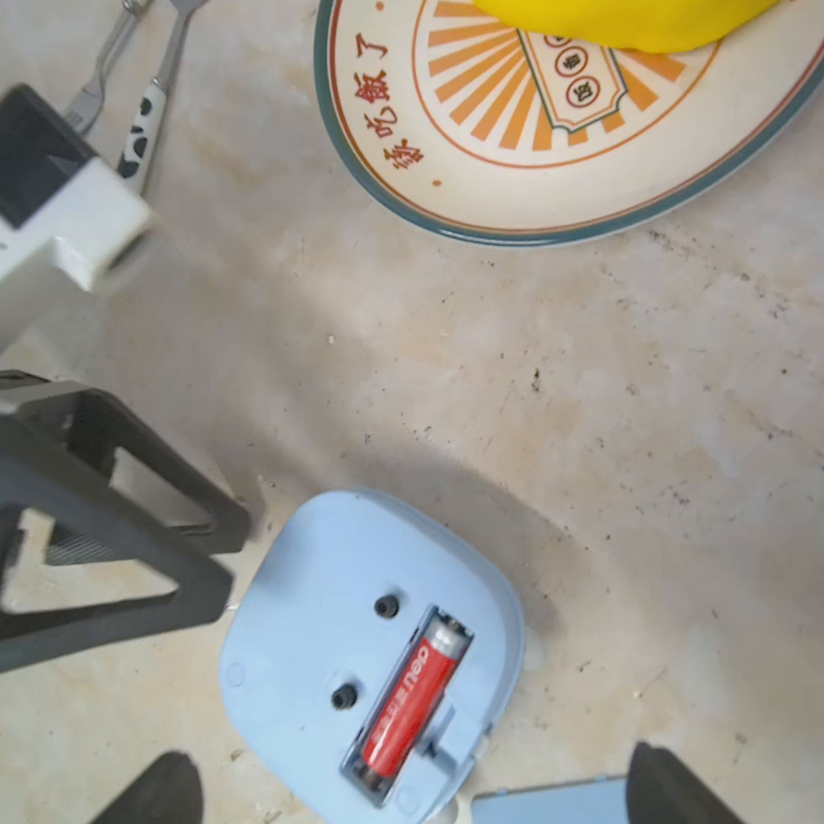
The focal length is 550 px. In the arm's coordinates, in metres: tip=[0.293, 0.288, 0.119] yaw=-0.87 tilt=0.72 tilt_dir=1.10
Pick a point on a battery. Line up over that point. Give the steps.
Battery: at (414, 703)
Where the gripper would land: (498, 679)
Error right in the picture ≈ -0.026 m
Error up in the picture ≈ -0.008 m
Picture right, in the arm's axes = (cos(yaw), sin(yaw)) = (cos(-0.87), sin(-0.87)) = (0.645, -0.764)
Picture up, in the arm's axes = (-sin(yaw), cos(yaw)) = (0.764, 0.645)
Move = error right × picture right + error up × picture up = -0.026 × (0.645, -0.764) + (-0.008) × (0.764, 0.645) = (-0.023, 0.015) m
Goal = tip + move = (0.293, 0.288) + (-0.023, 0.015) = (0.270, 0.303) m
Length of the move = √((-0.023)² + 0.015²) = 0.027 m
Lined up already (within 0.02 m)? 0.027 ≥ 0.02, so no
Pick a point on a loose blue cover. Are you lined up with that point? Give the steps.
Loose blue cover: at (553, 823)
Where the gripper would land: (498, 679)
Error right in the picture ≈ 0.010 m
Error up in the picture ≈ -0.048 m
Picture right, in the arm's axes = (cos(yaw), sin(yaw)) = (cos(-0.87), sin(-0.87)) = (0.645, -0.764)
Picture up, in the arm's axes = (-sin(yaw), cos(yaw)) = (0.764, 0.645)
Move = error right × picture right + error up × picture up = 0.010 × (0.645, -0.764) + (-0.048) × (0.764, 0.645) = (-0.030, -0.039) m
Goal = tip + move = (0.293, 0.288) + (-0.030, -0.039) = (0.263, 0.249) m
Length of the move = √((-0.030)² + (-0.039)²) = 0.049 m
Lined up (within 0.02 m)? 0.049 ≥ 0.02, so no
